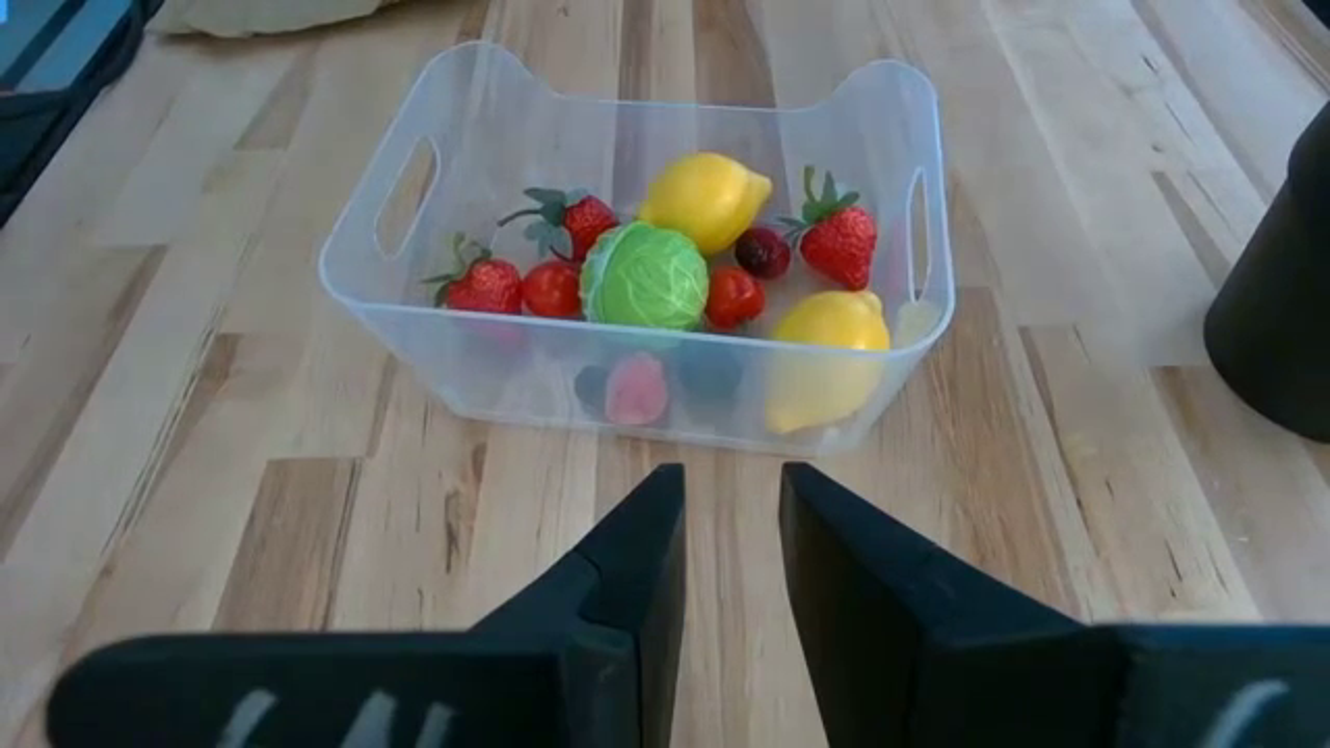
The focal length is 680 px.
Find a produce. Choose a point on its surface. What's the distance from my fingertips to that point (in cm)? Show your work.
Where the fingertips would meet: pixel (741, 492), depth ≈ 10.9 cm
Produce: pixel (709, 196), depth ≈ 28.0 cm
Ahead = object depth - fingertip depth = 28.0 - 10.9 = 17.1 cm
Right of the fingertips ≈ 0.4 cm
Down from the fingertips ≈ -9.3 cm
Total distance = √(ahead² + right² + down²) = √(17.1² + 0.4² + (-9.3)²) = 19.5 cm
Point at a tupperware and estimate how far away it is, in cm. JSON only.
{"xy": [510, 136], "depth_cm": 32.4}
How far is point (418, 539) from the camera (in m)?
0.247
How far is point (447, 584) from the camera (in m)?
0.238
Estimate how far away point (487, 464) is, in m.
0.262
